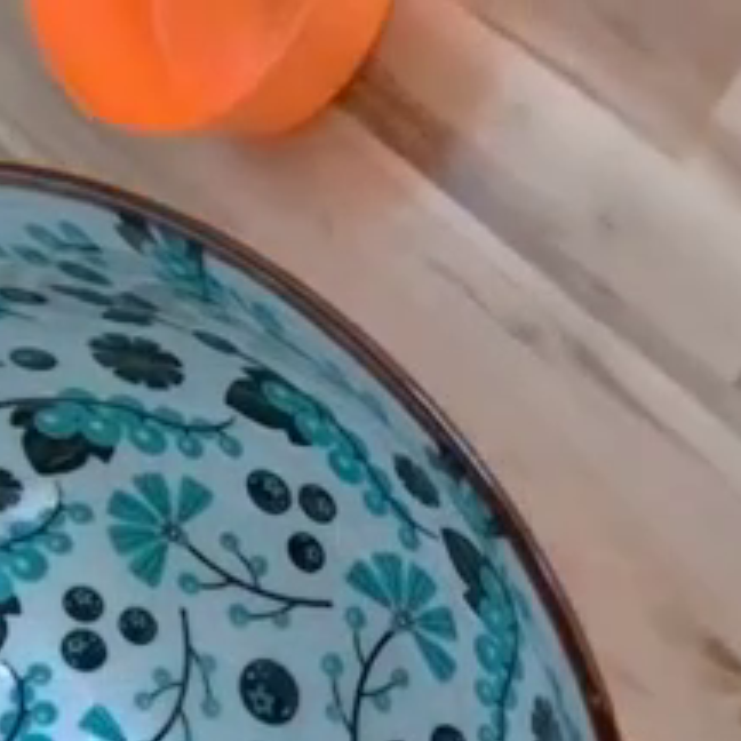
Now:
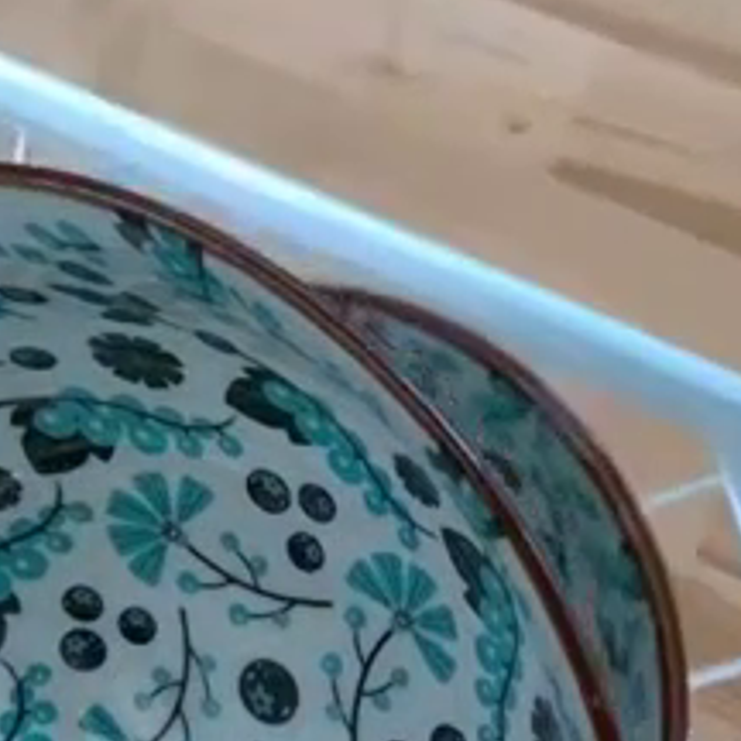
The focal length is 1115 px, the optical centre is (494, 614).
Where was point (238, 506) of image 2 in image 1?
moved
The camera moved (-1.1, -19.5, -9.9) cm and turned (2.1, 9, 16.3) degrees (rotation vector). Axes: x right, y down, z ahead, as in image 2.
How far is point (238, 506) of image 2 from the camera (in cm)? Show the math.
In image 1: it moved, so can't triangulate
Estimated depth ≈ 14.3 cm
